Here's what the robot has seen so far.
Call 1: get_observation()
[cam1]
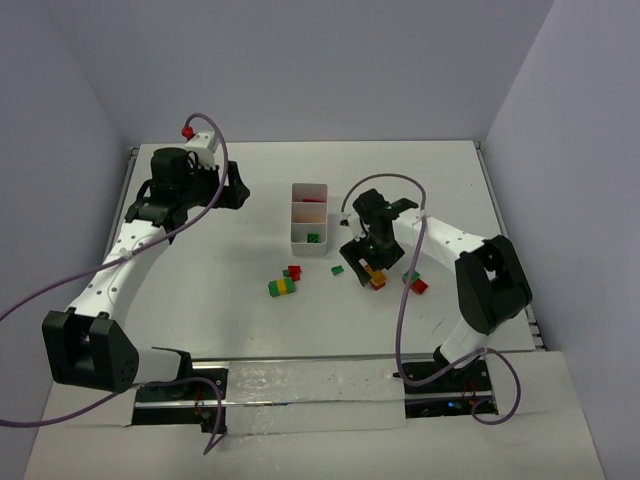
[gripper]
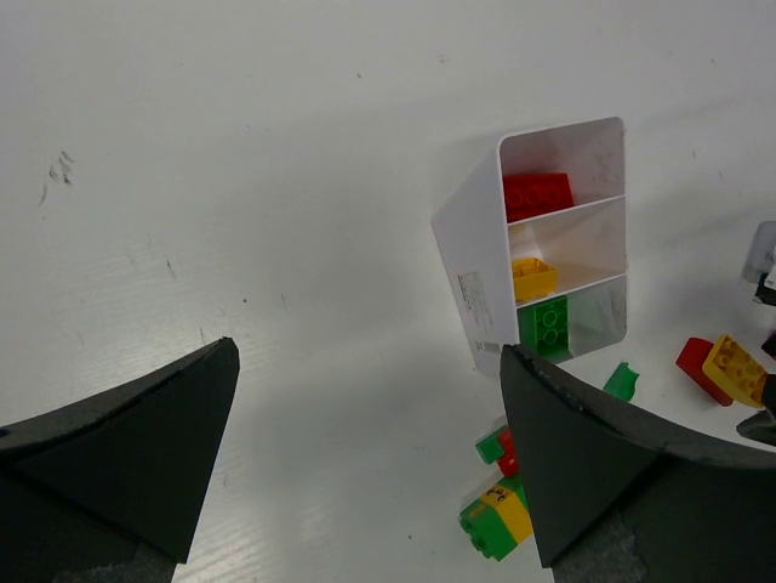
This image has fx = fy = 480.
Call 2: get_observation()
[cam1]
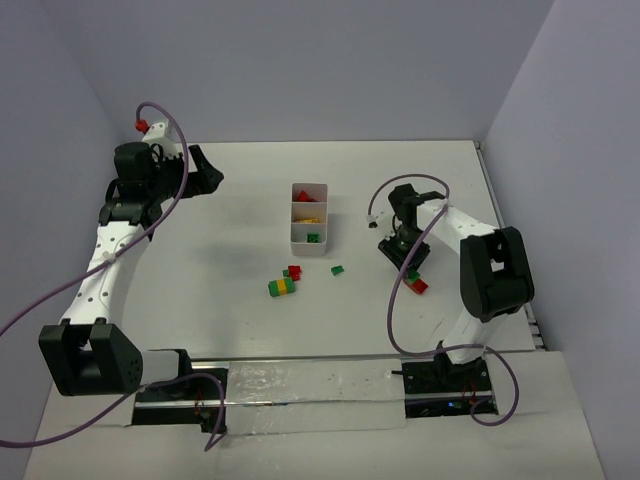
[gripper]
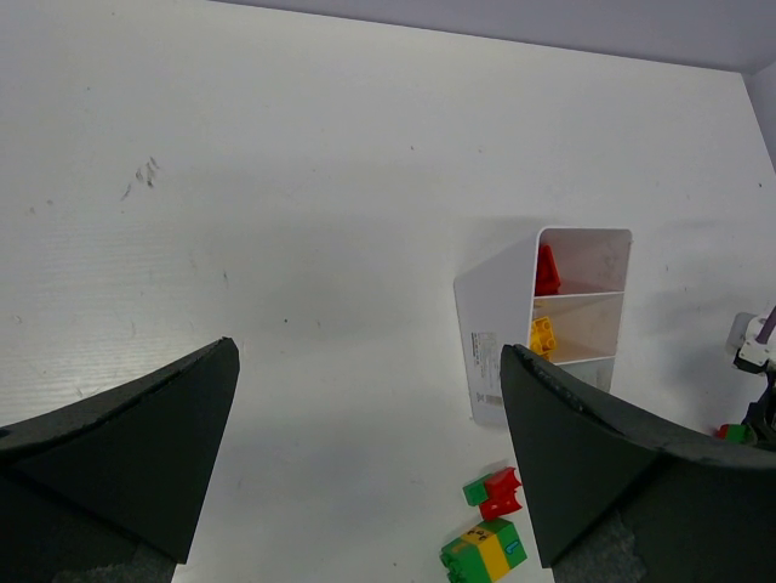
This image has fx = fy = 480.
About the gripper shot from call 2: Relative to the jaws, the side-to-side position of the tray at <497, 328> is 9.6 centimeters right.
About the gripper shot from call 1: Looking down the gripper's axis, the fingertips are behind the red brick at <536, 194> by 20.1 centimeters.
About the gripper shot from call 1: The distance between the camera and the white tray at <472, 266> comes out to 34.9 centimeters.
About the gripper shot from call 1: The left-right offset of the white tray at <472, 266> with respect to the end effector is 6.7 centimeters right.
